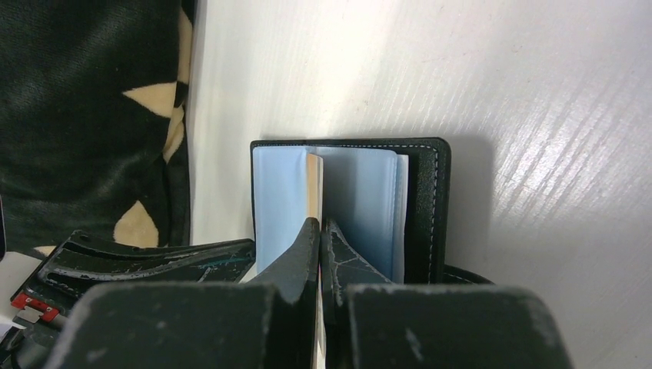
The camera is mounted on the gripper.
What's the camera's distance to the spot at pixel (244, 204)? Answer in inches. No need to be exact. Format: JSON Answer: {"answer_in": 11}
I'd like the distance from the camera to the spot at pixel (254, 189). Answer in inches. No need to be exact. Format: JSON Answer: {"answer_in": 9}
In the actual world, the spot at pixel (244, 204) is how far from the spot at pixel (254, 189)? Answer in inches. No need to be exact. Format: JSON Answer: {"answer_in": 2}
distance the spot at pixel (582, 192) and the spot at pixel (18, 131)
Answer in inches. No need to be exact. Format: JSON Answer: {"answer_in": 16}
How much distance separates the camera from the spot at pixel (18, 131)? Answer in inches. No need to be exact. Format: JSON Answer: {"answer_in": 12}
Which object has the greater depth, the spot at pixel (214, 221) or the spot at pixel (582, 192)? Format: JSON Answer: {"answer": "spot at pixel (214, 221)"}
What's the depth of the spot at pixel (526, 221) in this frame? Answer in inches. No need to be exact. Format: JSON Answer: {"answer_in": 4}
